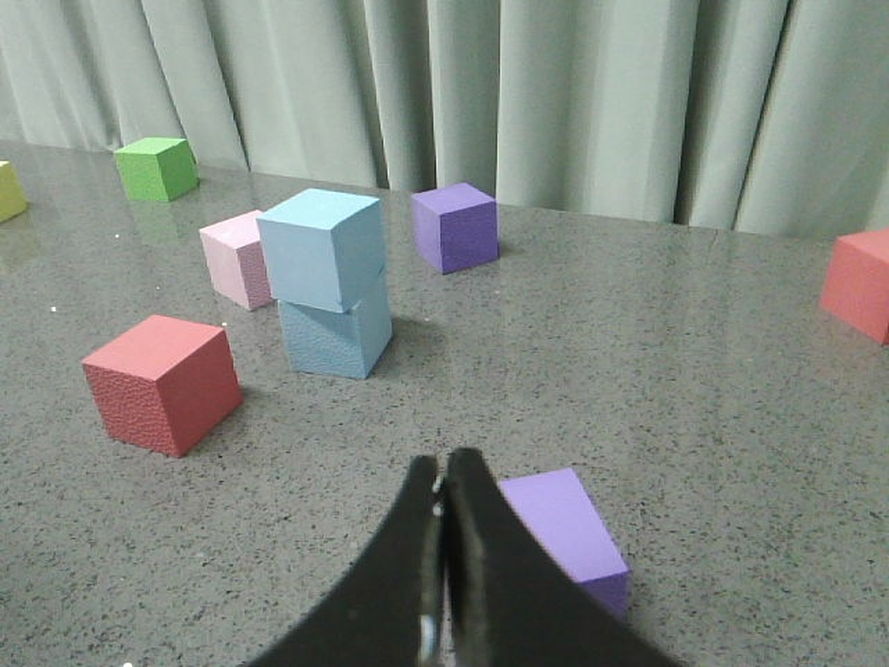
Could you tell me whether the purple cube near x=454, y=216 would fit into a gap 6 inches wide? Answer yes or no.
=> Yes.
